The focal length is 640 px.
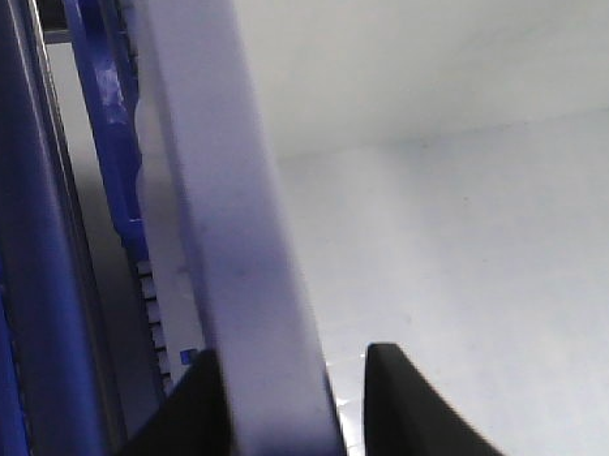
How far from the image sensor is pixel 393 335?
0.320m

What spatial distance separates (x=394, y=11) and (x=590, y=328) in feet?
0.665

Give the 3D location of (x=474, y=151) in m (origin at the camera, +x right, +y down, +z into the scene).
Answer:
(0.093, -0.042, 0.355)

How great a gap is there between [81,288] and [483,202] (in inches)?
8.32

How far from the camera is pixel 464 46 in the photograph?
0.275m

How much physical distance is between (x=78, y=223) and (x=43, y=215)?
1.8cm

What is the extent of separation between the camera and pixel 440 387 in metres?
0.316

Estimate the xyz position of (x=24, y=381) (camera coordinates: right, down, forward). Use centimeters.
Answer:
(-13.1, 7.2, 30.4)

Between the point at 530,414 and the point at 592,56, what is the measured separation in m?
0.176

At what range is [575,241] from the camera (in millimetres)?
352

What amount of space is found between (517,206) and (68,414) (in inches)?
9.77

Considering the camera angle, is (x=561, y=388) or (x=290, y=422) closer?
(x=290, y=422)

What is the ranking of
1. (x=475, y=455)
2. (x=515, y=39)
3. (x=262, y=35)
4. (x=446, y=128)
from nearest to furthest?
(x=475, y=455) < (x=262, y=35) < (x=515, y=39) < (x=446, y=128)

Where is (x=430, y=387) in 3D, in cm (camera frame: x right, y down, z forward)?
(1.9, 2.5, 10.0)

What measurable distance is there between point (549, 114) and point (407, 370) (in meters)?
0.297

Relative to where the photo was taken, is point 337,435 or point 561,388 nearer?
point 337,435

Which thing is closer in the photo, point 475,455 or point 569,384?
point 475,455

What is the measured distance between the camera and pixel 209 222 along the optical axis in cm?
9.5

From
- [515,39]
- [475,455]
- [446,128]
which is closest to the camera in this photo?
[475,455]

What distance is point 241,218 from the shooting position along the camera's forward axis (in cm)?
9.5

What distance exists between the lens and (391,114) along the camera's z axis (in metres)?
0.313

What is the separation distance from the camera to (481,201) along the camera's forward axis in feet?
1.140

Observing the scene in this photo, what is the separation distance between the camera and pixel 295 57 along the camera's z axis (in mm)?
251
